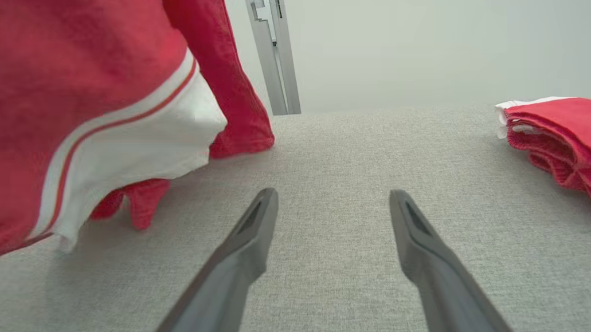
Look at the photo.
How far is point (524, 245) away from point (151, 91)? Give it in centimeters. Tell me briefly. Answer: Close to 26 cm.
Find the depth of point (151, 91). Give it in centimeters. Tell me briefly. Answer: It's 17 cm away.
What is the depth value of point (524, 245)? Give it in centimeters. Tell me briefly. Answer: It's about 18 cm away.
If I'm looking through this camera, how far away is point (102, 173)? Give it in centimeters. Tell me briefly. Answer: Close to 19 cm.
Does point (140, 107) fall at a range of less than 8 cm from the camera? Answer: no
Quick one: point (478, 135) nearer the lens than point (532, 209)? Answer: no
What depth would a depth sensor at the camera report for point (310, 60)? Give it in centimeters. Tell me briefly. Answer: Roughly 68 cm.
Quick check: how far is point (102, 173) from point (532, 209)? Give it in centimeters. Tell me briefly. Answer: Roughly 31 cm in a straight line.
